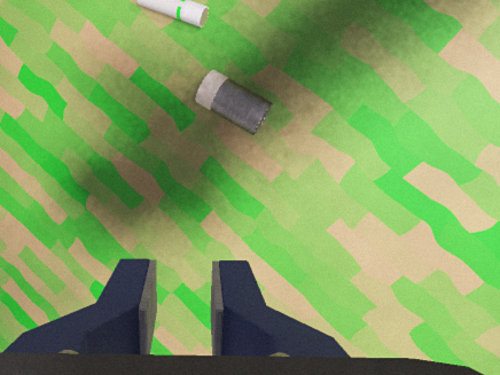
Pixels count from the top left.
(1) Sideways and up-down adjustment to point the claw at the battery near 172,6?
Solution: Needs 18 millimetres to the left and 112 millimetres up to point at the battery near 172,6.
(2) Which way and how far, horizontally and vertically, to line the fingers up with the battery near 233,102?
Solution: Roughly 35 millimetres to the right and 31 millimetres up.
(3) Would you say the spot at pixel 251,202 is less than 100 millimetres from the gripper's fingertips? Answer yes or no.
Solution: no
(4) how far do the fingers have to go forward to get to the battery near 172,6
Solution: 262 millimetres ahead.
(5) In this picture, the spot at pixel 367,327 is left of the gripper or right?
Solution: Right, that's it.
